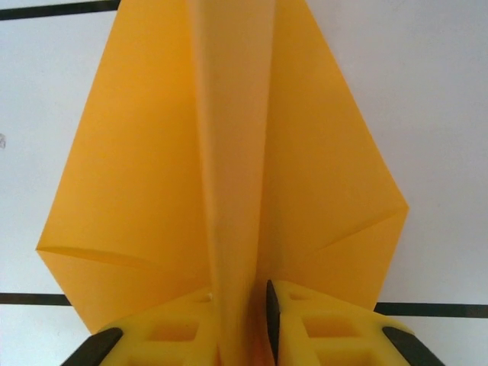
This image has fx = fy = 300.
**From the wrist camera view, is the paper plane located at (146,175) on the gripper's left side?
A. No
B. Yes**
B

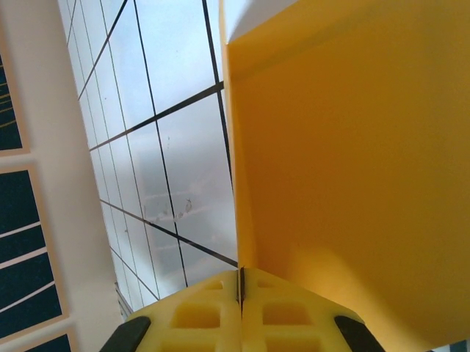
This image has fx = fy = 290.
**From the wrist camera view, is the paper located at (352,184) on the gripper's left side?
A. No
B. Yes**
A

